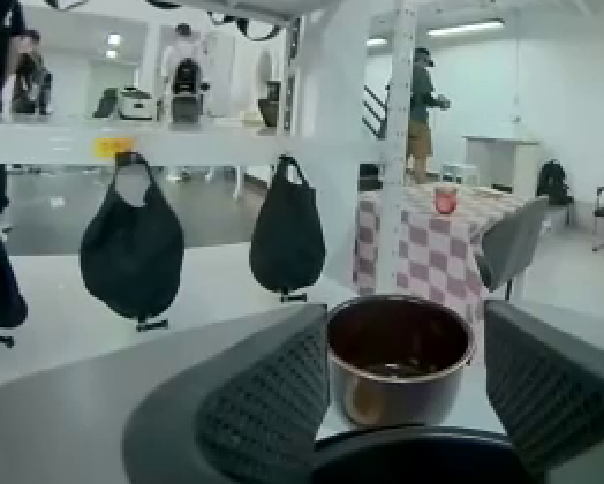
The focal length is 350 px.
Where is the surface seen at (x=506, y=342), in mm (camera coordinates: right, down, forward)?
(58, 33, 95)

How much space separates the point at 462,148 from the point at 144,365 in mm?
4920

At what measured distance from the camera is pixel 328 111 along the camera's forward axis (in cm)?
116.7

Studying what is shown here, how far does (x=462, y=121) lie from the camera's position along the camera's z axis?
4.199 metres

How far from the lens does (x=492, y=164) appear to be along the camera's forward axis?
370.5cm

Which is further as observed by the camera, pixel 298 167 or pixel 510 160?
pixel 510 160

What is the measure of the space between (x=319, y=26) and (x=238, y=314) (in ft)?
3.014

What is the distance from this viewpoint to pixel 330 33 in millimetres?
1038

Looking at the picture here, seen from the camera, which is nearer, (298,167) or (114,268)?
(114,268)

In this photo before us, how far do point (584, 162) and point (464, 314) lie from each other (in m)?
3.485

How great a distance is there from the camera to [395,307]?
1.937 ft

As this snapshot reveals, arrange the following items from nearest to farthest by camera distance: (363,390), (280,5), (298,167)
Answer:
1. (363,390)
2. (298,167)
3. (280,5)

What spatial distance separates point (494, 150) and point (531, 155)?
0.463 metres

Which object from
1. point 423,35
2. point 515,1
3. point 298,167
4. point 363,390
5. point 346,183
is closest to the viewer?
point 363,390

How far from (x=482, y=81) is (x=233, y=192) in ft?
11.316

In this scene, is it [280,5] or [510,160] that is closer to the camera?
[280,5]

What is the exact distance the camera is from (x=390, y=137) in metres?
0.755

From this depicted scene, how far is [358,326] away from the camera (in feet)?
1.934

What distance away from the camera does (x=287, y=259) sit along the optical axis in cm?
63.7

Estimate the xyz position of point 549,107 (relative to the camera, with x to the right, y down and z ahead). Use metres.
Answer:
(2.902, -1.477, 3.203)

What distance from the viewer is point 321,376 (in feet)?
0.388

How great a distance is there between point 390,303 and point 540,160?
405.9 centimetres

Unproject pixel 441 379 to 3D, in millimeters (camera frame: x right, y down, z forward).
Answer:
(158, 174, 409)
